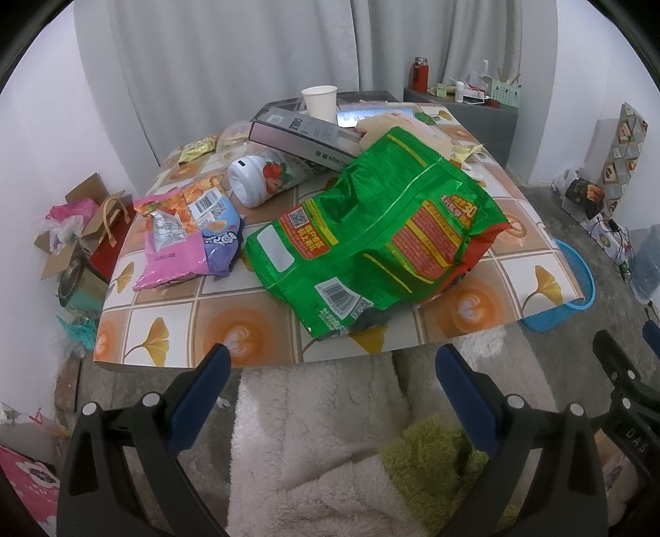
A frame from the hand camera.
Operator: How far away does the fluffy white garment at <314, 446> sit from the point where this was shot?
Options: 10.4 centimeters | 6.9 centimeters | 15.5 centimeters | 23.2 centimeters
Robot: 15.5 centimeters
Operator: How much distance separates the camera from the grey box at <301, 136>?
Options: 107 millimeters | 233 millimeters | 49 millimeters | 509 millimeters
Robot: 233 millimeters
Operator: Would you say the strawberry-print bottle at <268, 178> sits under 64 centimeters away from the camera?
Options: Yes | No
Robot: Yes
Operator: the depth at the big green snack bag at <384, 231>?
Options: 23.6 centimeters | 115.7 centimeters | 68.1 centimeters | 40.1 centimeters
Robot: 23.6 centimeters
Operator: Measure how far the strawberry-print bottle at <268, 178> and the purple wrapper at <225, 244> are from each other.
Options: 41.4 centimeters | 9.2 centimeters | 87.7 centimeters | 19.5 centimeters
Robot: 9.2 centimeters
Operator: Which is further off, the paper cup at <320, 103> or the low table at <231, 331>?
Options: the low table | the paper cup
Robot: the paper cup
